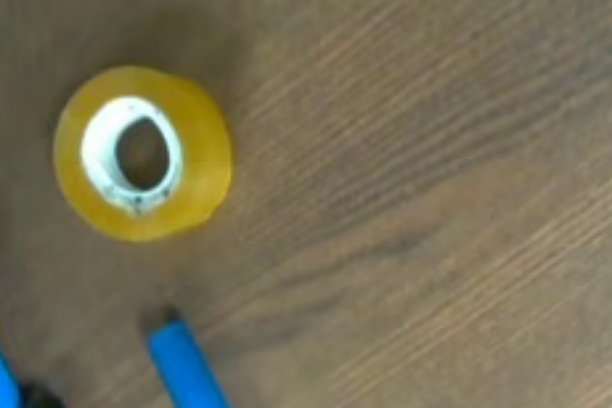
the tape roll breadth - 5.8 centimeters.
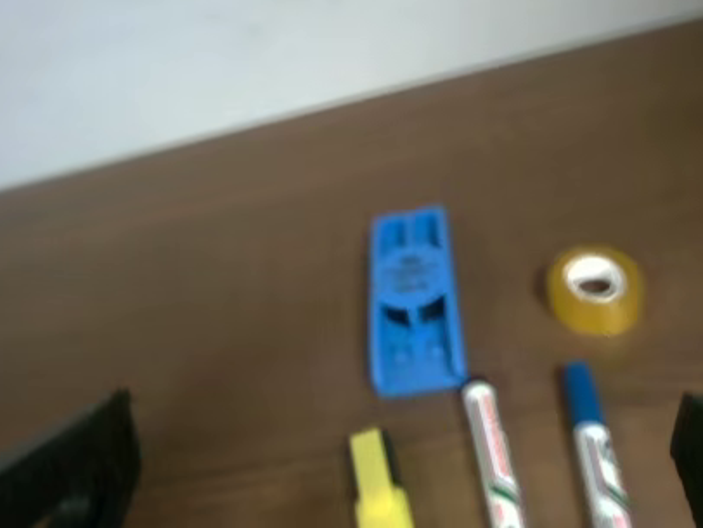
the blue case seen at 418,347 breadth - 5.4 centimeters.
